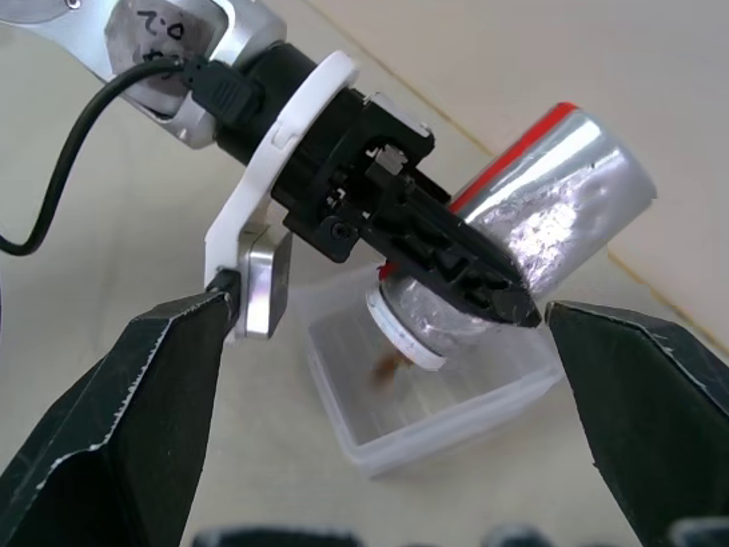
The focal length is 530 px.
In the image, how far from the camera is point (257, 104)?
0.173m

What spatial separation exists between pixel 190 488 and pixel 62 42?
0.567 feet

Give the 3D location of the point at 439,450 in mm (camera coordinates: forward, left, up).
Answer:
(255, -36, -84)

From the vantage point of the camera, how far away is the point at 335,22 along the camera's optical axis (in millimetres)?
521

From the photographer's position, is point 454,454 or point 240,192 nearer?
point 240,192

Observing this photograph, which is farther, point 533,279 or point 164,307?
point 533,279

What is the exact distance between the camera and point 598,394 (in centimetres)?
8.9

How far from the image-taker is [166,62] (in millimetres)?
171

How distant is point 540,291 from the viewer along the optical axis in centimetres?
19.8

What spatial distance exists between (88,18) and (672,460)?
8.10 inches

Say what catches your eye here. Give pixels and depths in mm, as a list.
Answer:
- jar (532, 230): 188 mm
- box (439, 395): 265 mm

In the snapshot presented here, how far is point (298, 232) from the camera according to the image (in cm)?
18.4

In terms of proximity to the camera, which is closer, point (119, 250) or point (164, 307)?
point (164, 307)

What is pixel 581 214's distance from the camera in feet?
0.608

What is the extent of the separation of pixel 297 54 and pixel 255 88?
2.2 cm

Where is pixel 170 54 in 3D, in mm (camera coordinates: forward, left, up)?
(176, 66, 75)

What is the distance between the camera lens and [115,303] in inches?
12.25
